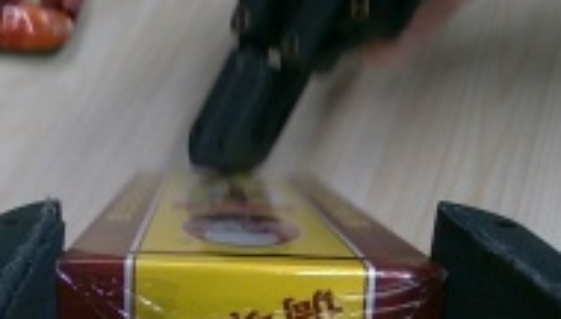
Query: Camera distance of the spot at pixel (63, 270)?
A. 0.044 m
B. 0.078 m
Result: B
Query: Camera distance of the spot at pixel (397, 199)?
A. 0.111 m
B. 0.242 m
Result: B
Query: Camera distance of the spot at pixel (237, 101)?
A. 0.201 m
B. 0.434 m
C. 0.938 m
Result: A
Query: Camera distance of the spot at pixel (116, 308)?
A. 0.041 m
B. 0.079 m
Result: B
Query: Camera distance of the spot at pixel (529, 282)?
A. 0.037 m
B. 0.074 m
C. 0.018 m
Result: B
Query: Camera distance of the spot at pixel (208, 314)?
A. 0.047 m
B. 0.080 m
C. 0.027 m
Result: B
